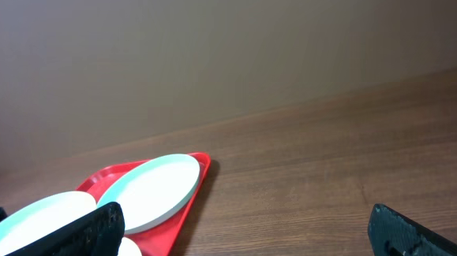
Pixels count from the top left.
so is the white plate @ (152, 191) left of the tool tip or what
Yes
The red tray @ (155, 240) — left of the gripper or not?
Yes
What up/down adjustment of the end effector, in its own frame, centers it on the red tray @ (155, 240)? Report lengths in cm. Just the number. Count up as positive.
-22.1
